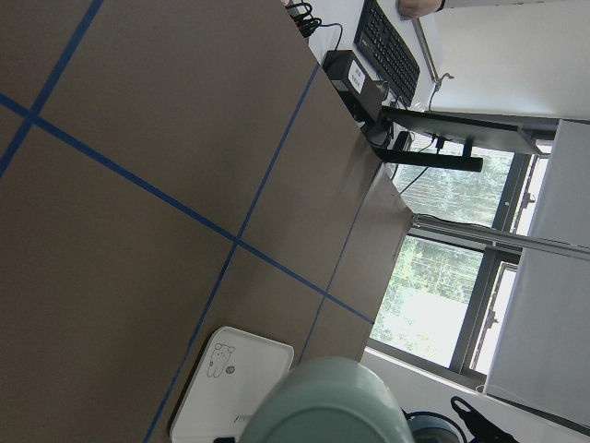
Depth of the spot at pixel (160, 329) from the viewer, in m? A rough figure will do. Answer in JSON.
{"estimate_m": 0.69}
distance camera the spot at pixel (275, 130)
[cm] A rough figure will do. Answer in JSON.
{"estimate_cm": 81}
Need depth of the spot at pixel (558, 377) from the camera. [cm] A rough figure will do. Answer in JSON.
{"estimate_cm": 222}
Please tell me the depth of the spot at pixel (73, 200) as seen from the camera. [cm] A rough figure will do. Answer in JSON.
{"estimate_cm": 53}
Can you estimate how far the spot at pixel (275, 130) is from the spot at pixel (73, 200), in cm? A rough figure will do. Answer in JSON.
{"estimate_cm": 39}
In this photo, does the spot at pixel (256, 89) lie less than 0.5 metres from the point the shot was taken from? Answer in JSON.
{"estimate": false}
